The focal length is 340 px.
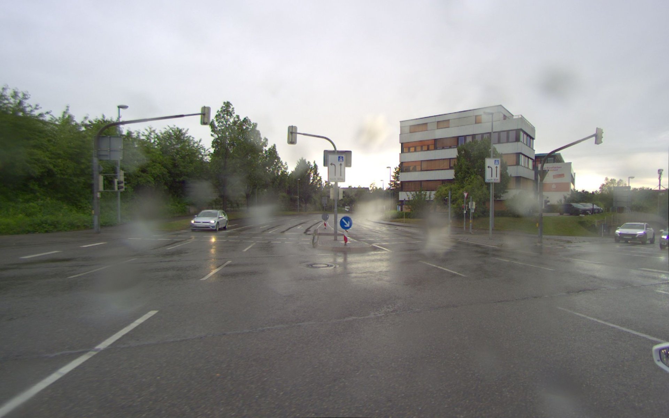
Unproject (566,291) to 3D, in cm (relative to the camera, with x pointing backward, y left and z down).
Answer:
(-697, -466, 156)

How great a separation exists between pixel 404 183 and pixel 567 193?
37.4 meters

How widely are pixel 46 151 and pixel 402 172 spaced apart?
47393 mm

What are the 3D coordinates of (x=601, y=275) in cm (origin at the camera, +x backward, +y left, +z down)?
(-907, -699, 162)

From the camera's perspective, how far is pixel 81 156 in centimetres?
2458

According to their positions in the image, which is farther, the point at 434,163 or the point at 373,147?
the point at 434,163

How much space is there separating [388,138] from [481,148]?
28.9m

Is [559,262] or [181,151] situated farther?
[181,151]

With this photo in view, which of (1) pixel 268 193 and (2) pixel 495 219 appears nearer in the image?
(2) pixel 495 219

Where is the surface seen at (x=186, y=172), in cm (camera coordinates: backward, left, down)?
(-4023, 1767, -436)

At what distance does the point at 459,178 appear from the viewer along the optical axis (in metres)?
43.6

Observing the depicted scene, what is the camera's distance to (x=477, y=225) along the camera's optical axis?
3986cm

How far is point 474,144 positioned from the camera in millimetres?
44047

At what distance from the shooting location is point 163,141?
37.4 metres

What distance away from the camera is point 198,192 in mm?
42015

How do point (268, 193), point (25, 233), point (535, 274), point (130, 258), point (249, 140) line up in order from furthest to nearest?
point (268, 193)
point (249, 140)
point (25, 233)
point (130, 258)
point (535, 274)

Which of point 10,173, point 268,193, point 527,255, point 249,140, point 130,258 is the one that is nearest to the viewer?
point 130,258

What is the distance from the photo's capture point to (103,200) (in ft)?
87.9

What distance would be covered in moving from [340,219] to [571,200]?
234 ft

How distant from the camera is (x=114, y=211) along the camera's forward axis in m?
25.1

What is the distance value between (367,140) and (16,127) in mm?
22186

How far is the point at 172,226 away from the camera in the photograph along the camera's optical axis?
77.7ft

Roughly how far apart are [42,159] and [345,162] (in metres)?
19.3
